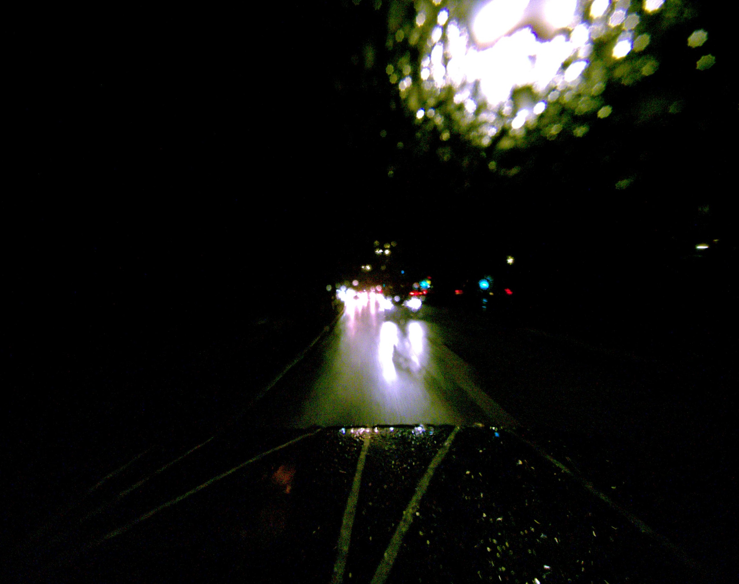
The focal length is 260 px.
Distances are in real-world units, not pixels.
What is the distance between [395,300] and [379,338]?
638cm

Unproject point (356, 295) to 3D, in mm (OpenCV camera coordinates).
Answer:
(-2486, 69, 45460)

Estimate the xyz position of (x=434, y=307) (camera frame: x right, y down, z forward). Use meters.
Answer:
(4.98, 1.00, 20.49)

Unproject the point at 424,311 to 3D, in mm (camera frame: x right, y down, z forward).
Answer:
(3718, 1158, 18192)

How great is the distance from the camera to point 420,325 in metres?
12.0

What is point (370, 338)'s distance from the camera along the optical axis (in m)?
8.91

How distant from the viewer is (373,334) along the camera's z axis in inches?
375

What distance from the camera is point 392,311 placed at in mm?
14981

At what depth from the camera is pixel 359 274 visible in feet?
228

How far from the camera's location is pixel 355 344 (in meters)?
8.07

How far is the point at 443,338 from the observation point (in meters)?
8.64

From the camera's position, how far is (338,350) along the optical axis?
734 cm

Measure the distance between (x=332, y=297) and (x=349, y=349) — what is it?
647 inches

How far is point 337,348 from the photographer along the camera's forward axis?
24.7 feet
